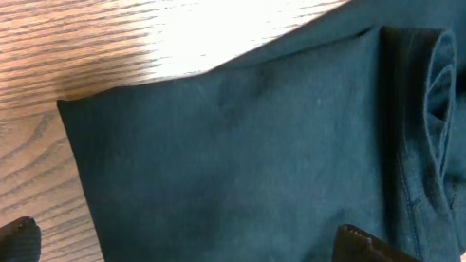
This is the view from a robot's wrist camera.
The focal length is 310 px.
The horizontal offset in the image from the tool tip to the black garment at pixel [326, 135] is 3.7in right.
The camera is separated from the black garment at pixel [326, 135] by 8.2in.
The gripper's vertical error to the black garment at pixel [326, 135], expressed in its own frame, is 1.0in down.
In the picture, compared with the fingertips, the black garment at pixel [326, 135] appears higher.
